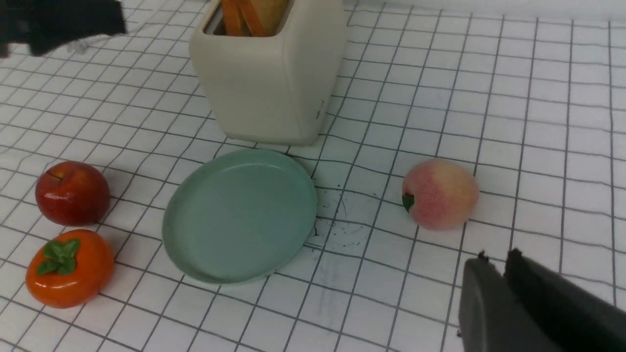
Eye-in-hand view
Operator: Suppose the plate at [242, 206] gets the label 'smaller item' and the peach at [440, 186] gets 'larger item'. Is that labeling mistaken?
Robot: yes
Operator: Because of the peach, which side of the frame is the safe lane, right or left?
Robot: left
